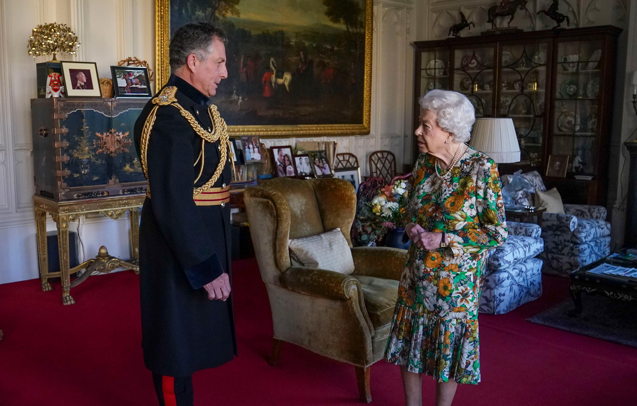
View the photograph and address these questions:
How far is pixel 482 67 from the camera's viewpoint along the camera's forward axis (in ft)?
23.8

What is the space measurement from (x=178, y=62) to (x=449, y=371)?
1.56 m

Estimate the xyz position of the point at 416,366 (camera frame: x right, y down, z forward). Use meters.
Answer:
(0.40, 0.67, 2.38)

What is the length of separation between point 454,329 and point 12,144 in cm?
418

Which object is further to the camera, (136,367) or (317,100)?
(317,100)

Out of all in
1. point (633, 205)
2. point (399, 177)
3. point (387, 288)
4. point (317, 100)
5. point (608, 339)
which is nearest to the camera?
point (387, 288)

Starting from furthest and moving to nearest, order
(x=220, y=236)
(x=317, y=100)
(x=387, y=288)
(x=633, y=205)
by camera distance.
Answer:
1. (x=317, y=100)
2. (x=633, y=205)
3. (x=387, y=288)
4. (x=220, y=236)

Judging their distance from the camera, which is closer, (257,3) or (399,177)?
(399,177)

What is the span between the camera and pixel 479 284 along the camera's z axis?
2.37 metres

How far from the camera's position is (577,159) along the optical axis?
21.4ft

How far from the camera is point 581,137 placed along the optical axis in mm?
6508

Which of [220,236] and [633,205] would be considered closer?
[220,236]

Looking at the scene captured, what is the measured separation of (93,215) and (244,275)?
58.2 inches

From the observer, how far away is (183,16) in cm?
577

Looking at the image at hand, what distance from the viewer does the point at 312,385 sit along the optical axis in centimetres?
316

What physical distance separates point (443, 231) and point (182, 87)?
1.13 metres

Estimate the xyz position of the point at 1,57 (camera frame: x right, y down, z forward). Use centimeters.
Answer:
(-258, -119, 476)

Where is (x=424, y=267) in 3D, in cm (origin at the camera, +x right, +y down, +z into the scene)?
(42, 26, 234)

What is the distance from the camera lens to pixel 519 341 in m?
3.87

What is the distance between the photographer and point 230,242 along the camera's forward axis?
231 centimetres

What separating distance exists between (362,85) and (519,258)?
376 centimetres

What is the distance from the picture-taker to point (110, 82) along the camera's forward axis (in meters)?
4.92

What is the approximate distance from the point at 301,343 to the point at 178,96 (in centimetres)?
169
